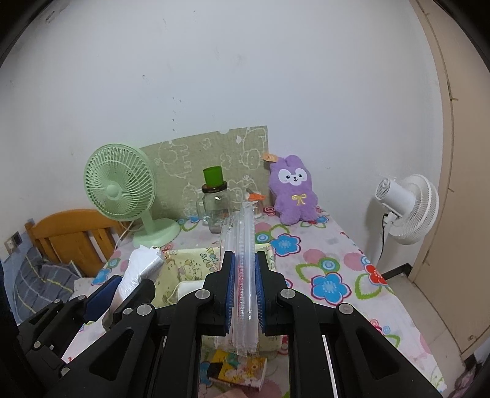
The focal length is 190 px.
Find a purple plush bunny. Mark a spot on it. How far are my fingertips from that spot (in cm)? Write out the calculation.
Where the fingertips would meet: at (245, 261), depth ≈ 12.9 cm
Purple plush bunny: at (290, 181), depth ≈ 53.5 cm
Forward = object depth - fingertip depth = 53.5 - 12.9 = 40.6 cm
Right of the fingertips ≈ 13.5 cm
Down from the fingertips ≈ -11.8 cm
Distance = √(forward² + right² + down²) = √(40.6² + 13.5² + (-11.8)²) = 44.4 cm
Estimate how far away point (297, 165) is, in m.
0.568
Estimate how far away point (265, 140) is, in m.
0.582
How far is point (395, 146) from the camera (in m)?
0.597
